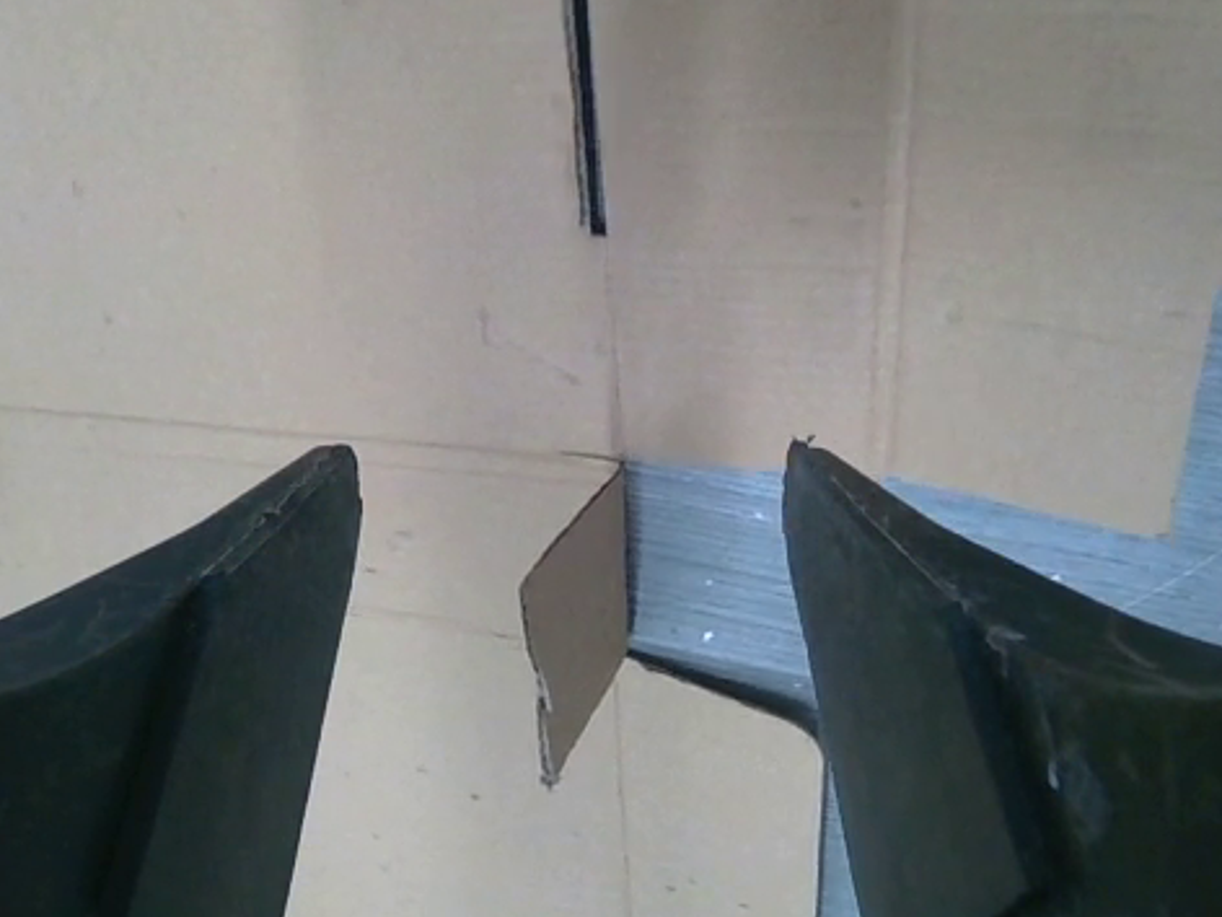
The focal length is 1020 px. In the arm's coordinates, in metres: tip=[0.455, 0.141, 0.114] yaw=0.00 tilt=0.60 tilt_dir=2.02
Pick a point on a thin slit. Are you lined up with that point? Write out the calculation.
Thin slit: pixel (583, 94)
Spot straight below the gripper: (686, 284)
Gap right in the image ≈ -0.024 m
Gap up in the image ≈ 0.043 m
Image right, in the arm's axes = (cos(yaw), sin(yaw)) = (cos(0.00), sin(0.00)) = (1.000, 0.000)
Image up, in the arm's axes = (-sin(yaw), cos(yaw)) = (0.000, 1.000)
Move = gap right × image right + gap up × image up = -0.024 × (1.000, 0.000) + 0.043 × (0.000, 1.000) = (-0.024, 0.043) m
Target = tip + move = (0.455, 0.141) + (-0.024, 0.043) = (0.431, 0.184) m
Length of the move = √((-0.024)² + 0.043²) = 0.049 m
Lined up (within 0.02 m)? 0.049 ≥ 0.02, so no
